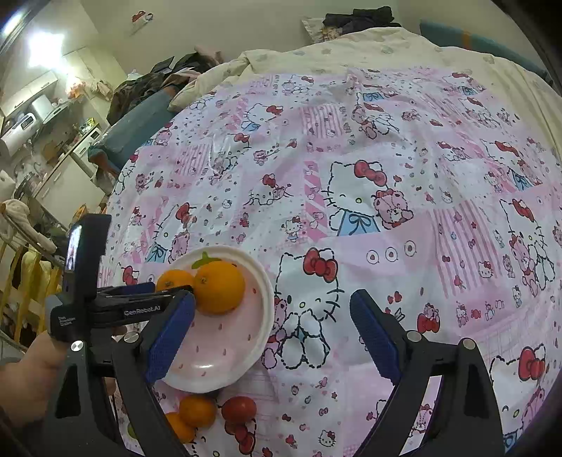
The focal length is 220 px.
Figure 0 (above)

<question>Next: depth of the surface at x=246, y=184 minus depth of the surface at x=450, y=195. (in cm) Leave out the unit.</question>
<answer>15.7</answer>
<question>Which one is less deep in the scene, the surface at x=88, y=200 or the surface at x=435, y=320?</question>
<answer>surface at x=435, y=320</answer>
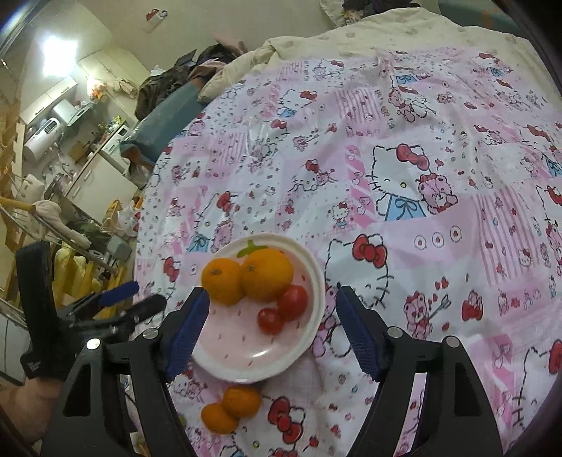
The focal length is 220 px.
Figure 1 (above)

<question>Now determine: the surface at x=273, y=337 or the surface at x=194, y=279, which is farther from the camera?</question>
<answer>surface at x=194, y=279</answer>
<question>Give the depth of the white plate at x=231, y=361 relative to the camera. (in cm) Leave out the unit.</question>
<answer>22.3</answer>
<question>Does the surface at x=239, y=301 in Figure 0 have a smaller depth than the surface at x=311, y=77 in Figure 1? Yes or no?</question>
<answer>Yes</answer>
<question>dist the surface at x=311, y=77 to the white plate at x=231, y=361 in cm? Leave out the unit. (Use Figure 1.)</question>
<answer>66.8</answer>
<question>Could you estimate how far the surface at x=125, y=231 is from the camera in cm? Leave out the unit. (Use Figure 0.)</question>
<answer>40.1</answer>
